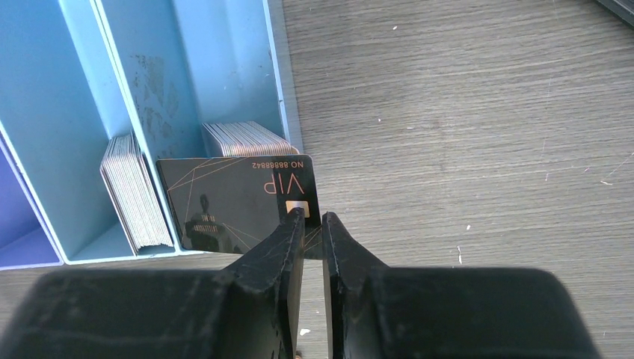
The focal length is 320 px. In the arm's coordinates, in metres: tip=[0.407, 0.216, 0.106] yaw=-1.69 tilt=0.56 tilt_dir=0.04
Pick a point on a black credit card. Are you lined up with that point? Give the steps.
Black credit card: at (234, 194)
Spot straight below the gripper: (327, 163)
Offset right in the image ≈ -0.037 m
Offset up in the image ≈ 0.008 m (measured in the arm's xy plane; from this camera angle, the point appears below the landing spot)
Image right, in the arm's axes = (cos(yaw), sin(yaw)) = (cos(-1.69), sin(-1.69)) = (-0.119, -0.993)
Image up, in the arm's axes = (-sin(yaw), cos(yaw)) = (0.993, -0.119)
Move = offset right × image right + offset up × image up = -0.037 × (-0.119, -0.993) + 0.008 × (0.993, -0.119) = (0.012, 0.036) m
Target = tip + move = (0.407, 0.216) + (0.012, 0.036) = (0.419, 0.252) m
Distance to move = √(0.012² + 0.036²) = 0.038 m
Lined up (within 0.02 m)? 0.038 ≥ 0.02, so no
